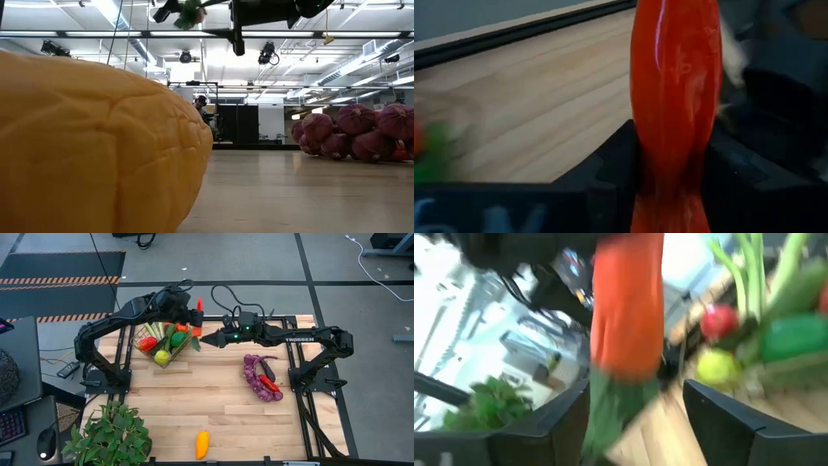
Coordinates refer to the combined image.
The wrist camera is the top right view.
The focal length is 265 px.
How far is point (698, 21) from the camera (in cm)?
7.7
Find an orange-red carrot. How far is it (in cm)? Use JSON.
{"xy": [676, 62], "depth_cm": 7.6}
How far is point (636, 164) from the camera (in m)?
0.083
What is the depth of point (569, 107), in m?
0.453
